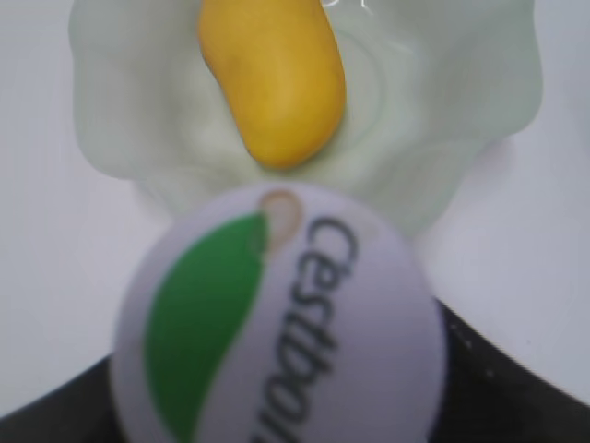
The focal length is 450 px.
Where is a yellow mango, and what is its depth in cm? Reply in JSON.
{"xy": [271, 54], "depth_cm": 18.8}
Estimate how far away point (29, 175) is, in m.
0.23
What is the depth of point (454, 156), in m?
0.18
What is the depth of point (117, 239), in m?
0.22
